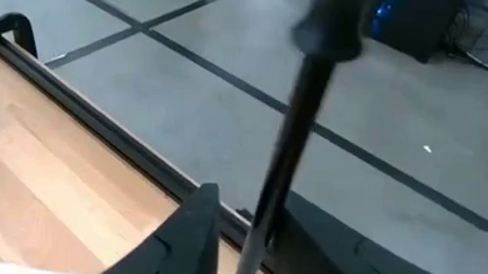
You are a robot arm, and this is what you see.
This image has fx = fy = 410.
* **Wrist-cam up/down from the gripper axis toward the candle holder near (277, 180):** up
